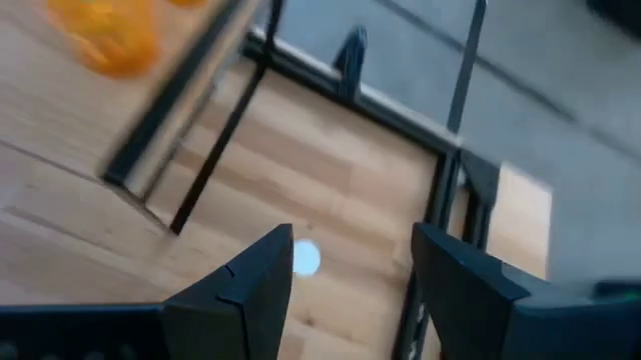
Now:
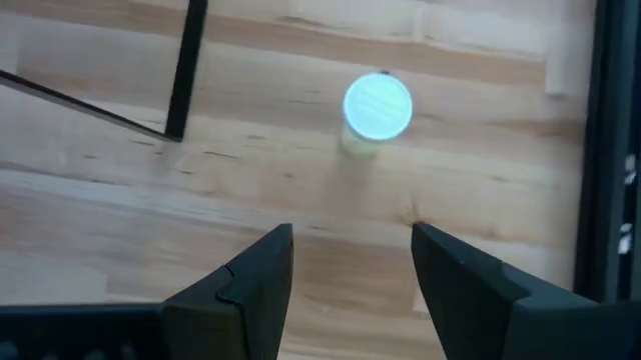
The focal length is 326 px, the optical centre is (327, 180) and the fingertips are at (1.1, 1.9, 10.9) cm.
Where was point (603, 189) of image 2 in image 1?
[408, 322]
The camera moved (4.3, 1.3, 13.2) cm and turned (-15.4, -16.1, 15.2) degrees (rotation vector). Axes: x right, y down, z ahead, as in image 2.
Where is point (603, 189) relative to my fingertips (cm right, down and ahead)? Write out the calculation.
Match in image 1: (408, 322)
Lens distortion: small
With the camera's turn undone = (408, 322) rotated by (15.4, 16.1, -15.2) degrees = (531, 199)
Shift in x = 531 - 603 = -72 px
Pixels from centre = 531 - 327 = 204 px
Depth = (focal length * move right - pixels from centre * move ahead) / shift = (326 * 4.3 - 204 * 13.2) / (-72) = (1401.8 - 2692.8) / (-72) = -1291 / (-72) = 17.9 cm
Right of the camera ~ 15.4 cm
Down from the camera ~ 0.5 cm
From the fingertips = (right, down, depth) - fingertips = (15.4, 0.5, 17.9) - (1.1, 1.9, 10.9) = (14.3, -1.4, 7.0) cm
Would closing now pinch that exact spot? no
